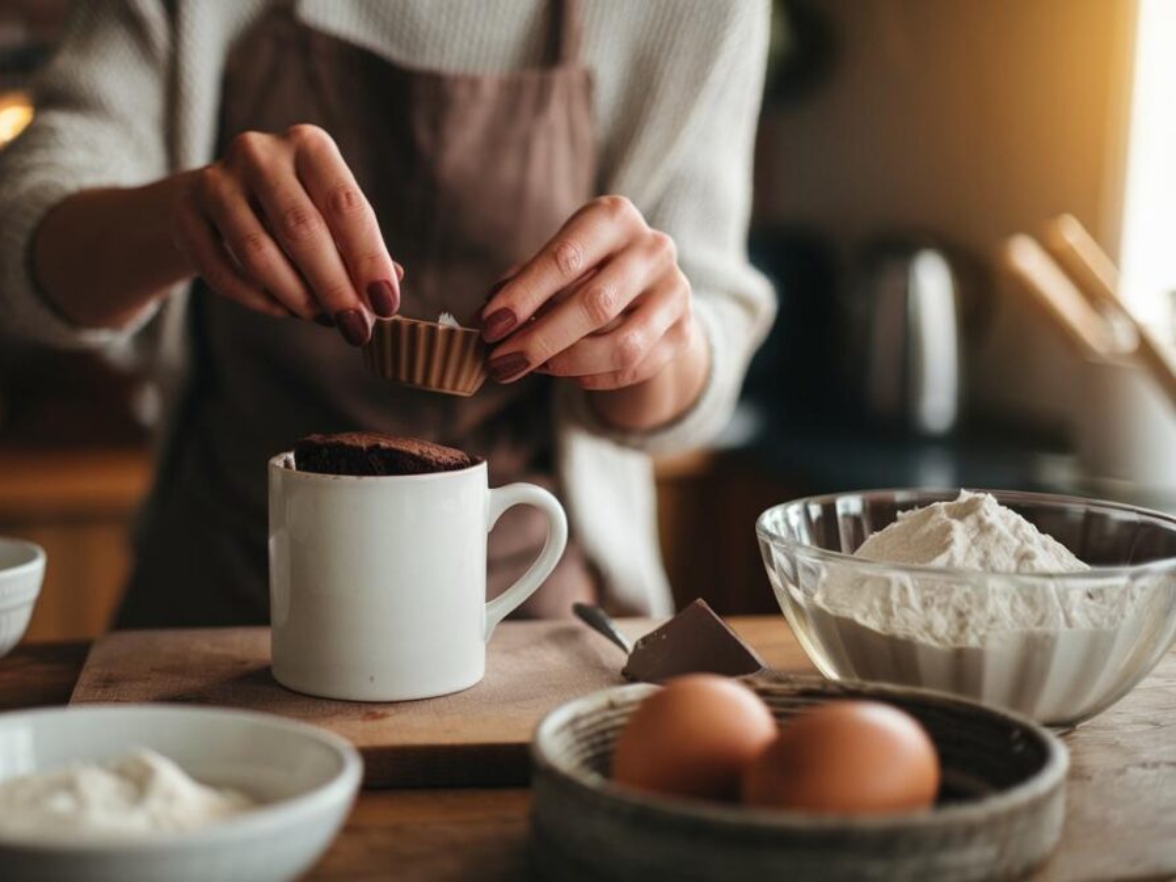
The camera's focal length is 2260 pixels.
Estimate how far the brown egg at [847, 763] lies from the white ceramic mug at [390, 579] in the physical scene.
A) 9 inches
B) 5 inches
A

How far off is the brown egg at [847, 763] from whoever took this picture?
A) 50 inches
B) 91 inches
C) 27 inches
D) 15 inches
C

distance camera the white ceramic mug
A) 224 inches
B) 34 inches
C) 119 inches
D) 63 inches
B

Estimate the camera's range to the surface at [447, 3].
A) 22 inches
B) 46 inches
B

